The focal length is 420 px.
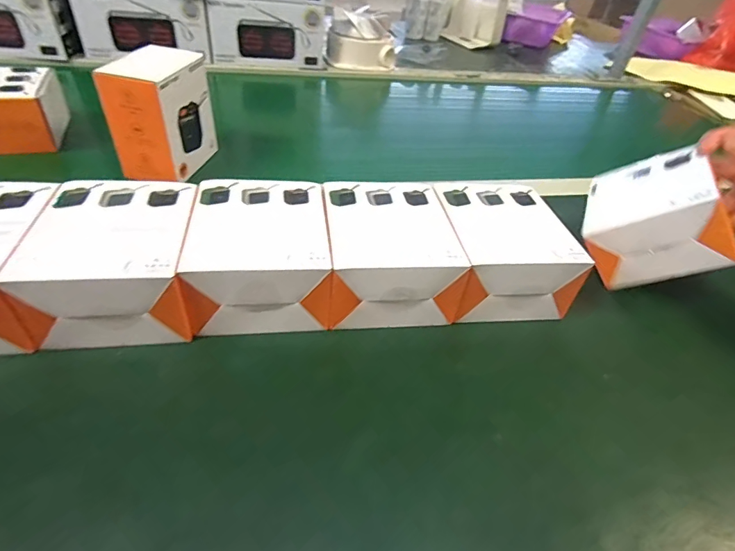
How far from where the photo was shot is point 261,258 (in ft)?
0.918

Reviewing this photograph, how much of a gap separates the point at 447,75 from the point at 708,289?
62.0 centimetres

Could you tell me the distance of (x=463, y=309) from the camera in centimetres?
32.9

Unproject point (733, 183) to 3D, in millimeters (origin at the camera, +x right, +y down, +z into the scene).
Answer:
(342, -86, 393)

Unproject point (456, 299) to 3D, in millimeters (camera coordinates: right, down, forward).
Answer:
(67, 18, 320)

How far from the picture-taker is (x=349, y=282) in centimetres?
29.2

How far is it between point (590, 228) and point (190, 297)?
0.335 m

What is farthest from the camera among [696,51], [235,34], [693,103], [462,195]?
[696,51]

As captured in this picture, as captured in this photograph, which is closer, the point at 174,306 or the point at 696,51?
the point at 174,306

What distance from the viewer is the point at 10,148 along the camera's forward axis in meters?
0.465

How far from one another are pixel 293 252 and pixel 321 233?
31mm

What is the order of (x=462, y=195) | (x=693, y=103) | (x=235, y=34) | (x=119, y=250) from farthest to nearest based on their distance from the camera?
(x=693, y=103) → (x=235, y=34) → (x=462, y=195) → (x=119, y=250)

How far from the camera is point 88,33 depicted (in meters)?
0.658

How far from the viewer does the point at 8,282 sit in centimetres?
24.2

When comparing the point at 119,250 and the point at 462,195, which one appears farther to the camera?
the point at 462,195

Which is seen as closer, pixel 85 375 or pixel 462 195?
pixel 85 375

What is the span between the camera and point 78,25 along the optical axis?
65.0cm

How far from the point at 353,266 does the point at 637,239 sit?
0.246m

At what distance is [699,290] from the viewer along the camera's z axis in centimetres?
39.9

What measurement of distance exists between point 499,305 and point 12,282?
322 mm

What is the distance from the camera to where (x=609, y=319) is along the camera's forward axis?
1.215 feet

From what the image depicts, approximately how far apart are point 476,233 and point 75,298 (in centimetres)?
27.7

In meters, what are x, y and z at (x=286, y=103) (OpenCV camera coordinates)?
(-0.155, -0.331, 0.808)
